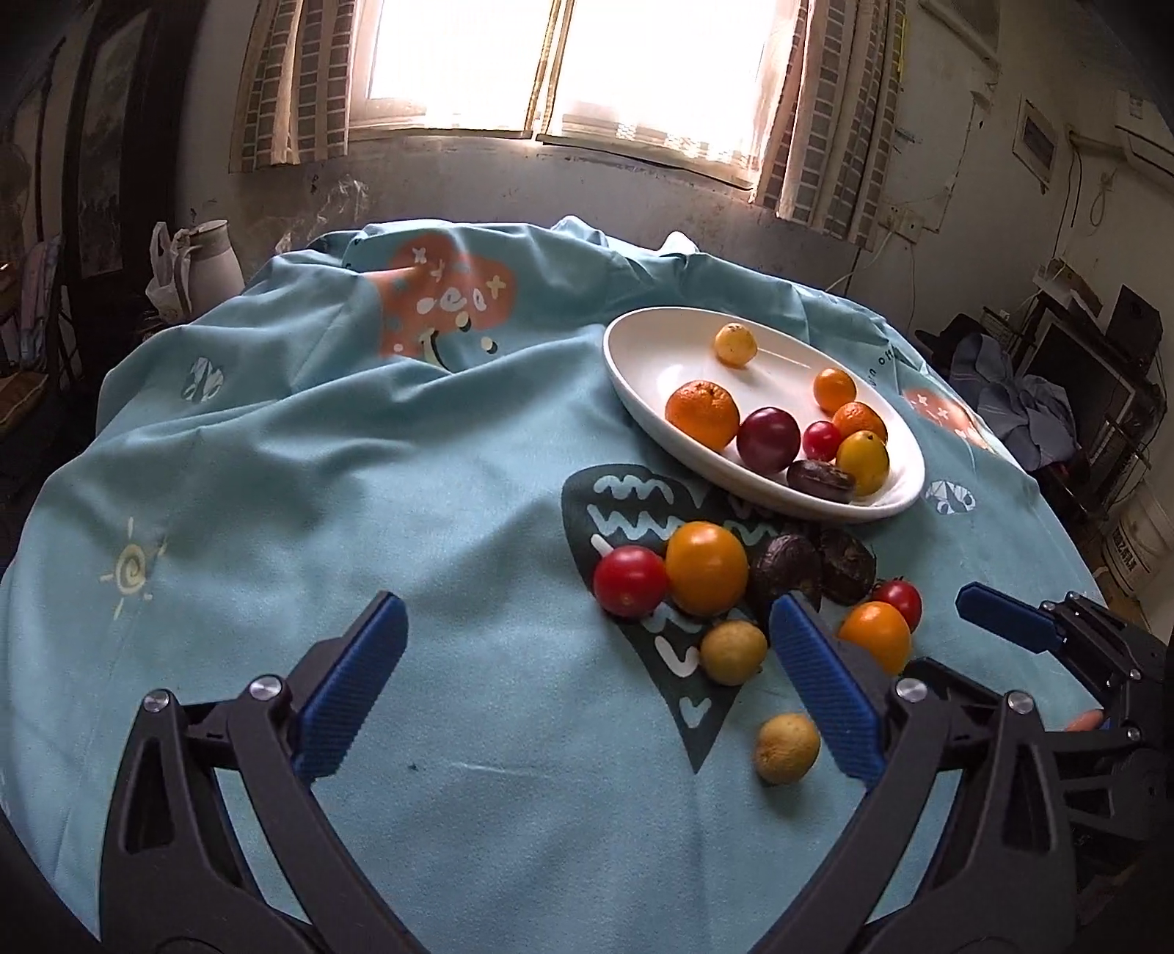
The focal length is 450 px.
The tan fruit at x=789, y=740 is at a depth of 0.128 m.
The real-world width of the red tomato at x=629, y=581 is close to 0.030 m.
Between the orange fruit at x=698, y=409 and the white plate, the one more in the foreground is the orange fruit.
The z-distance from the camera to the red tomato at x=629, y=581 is 0.170 m.
